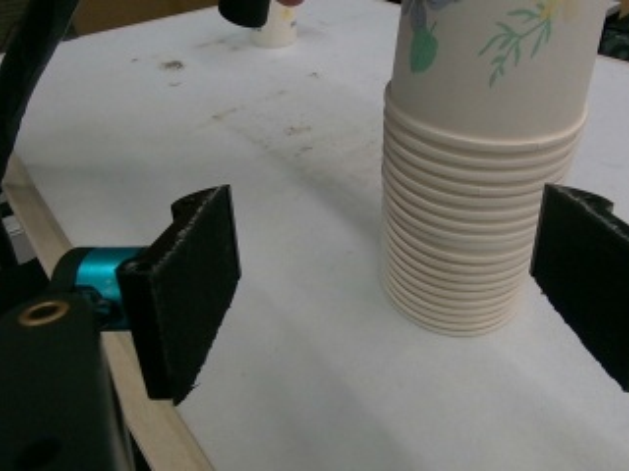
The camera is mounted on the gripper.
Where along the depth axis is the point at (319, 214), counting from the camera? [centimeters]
26.3 cm
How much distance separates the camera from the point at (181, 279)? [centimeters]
8.4 cm
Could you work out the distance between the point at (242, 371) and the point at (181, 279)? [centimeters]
11.6 cm
